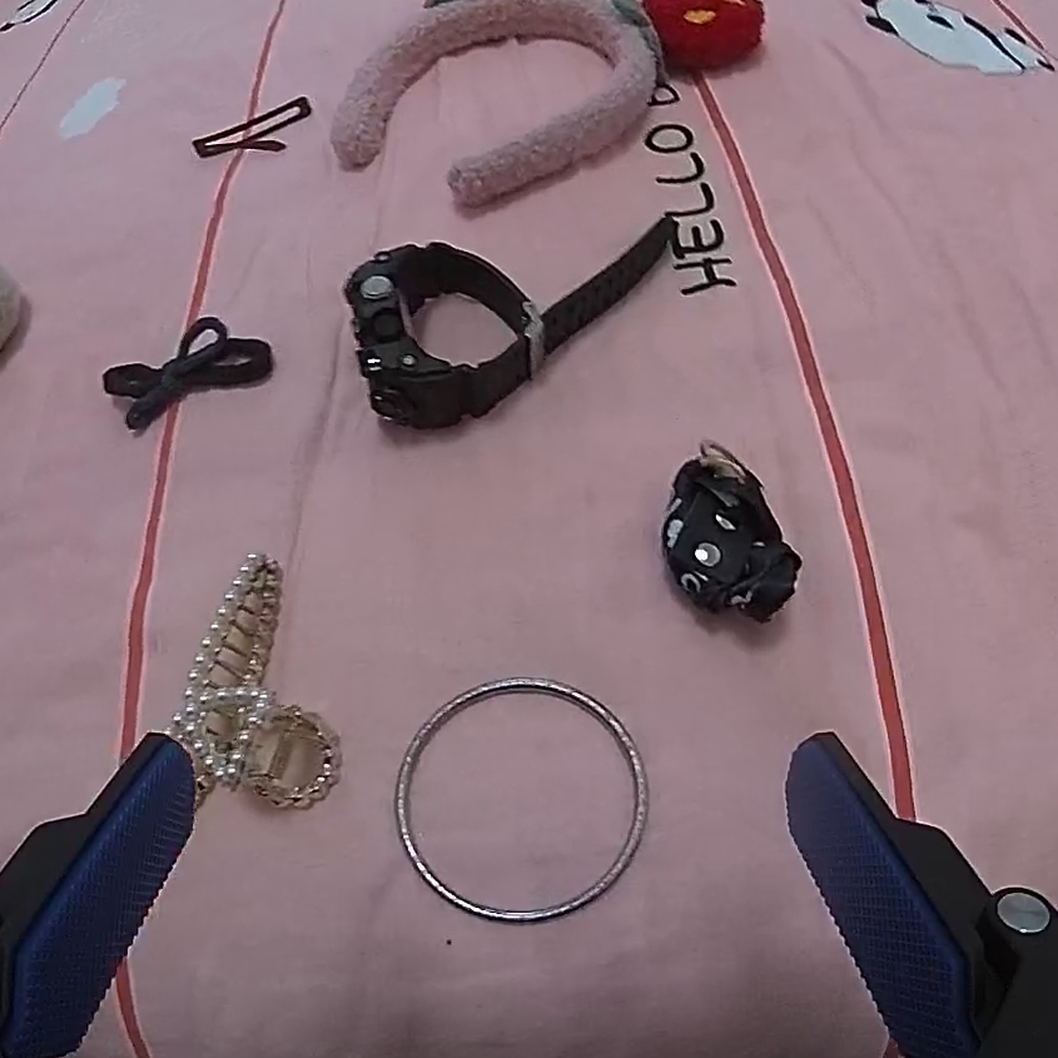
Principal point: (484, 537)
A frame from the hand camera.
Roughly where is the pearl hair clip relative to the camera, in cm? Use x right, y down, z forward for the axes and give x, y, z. -7.2, 4.3, 21.6
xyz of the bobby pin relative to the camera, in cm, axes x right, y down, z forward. -13.5, -23.4, 36.6
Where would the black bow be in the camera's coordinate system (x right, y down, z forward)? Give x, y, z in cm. -12.3, -7.1, 28.7
